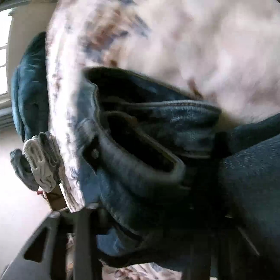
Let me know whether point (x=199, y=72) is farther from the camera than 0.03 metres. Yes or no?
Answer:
yes
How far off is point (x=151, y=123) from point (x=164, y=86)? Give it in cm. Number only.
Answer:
2.7
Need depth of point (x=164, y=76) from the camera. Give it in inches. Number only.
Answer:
3.2
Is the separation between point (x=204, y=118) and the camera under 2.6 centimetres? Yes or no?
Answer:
no
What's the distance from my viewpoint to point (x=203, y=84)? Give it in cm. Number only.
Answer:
6.5
